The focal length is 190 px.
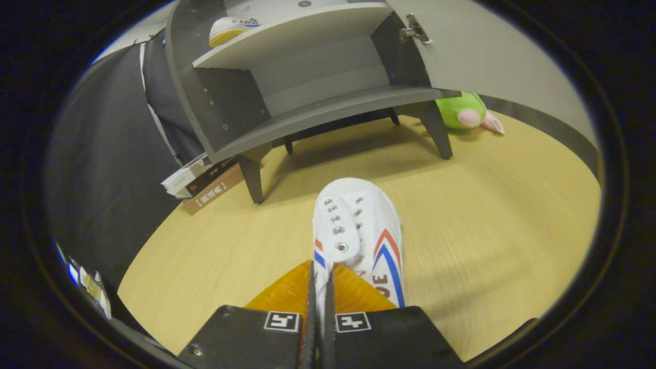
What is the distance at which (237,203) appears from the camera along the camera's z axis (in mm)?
391

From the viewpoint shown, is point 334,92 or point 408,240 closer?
point 408,240

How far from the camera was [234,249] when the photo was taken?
0.24 m

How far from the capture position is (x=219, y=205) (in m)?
0.42

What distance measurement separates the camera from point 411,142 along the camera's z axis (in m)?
0.38

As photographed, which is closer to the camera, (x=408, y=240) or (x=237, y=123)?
(x=408, y=240)

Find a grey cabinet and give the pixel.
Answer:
[316,110]

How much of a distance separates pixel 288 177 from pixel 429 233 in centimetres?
33.2

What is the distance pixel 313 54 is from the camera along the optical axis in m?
0.39

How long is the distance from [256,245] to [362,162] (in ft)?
0.86

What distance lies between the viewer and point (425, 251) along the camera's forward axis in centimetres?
15.7

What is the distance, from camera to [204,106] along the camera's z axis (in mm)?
235

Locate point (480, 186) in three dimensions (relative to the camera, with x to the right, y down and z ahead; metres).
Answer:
(0.214, 0.002, 0.196)

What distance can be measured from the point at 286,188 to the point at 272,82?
0.36 metres

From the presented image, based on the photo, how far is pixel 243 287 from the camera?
17.3 centimetres

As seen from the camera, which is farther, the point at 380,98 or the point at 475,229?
the point at 380,98

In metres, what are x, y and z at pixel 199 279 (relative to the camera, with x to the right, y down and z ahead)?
(-0.188, 0.160, 0.191)

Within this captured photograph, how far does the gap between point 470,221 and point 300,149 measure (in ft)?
1.68
